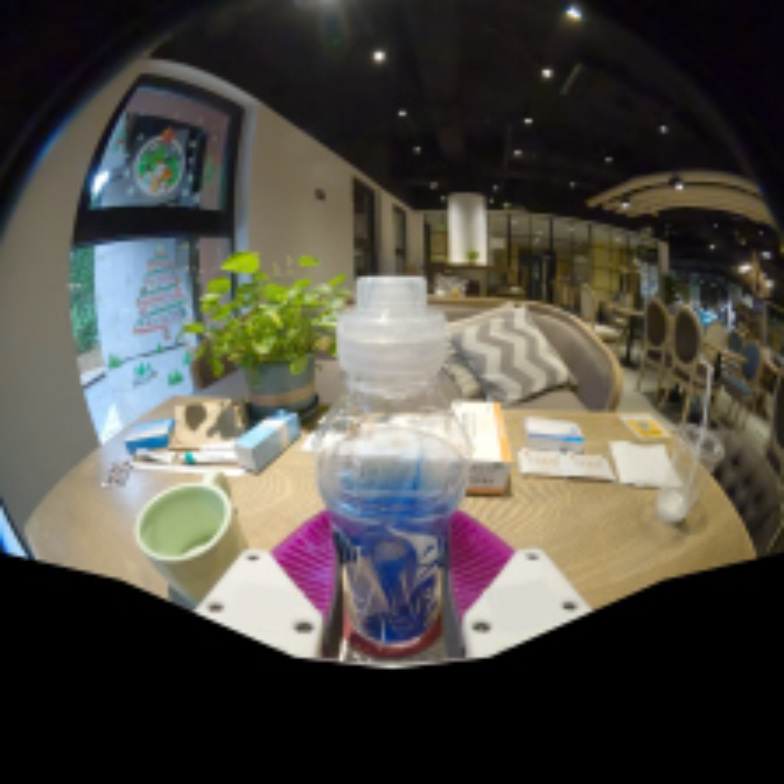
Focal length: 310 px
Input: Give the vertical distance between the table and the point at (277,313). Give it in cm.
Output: It's 18.9 centimetres up.
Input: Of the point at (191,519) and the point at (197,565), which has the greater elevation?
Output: The point at (197,565) is higher.
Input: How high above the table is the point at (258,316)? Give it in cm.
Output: It's 18.8 centimetres up.
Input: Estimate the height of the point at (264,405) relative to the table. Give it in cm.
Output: Its height is 3.7 centimetres.
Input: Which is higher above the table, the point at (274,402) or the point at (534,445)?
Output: It's the point at (274,402).
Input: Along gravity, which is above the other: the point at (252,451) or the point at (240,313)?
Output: It's the point at (240,313).
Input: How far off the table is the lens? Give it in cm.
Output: The camera is at 24.6 centimetres.
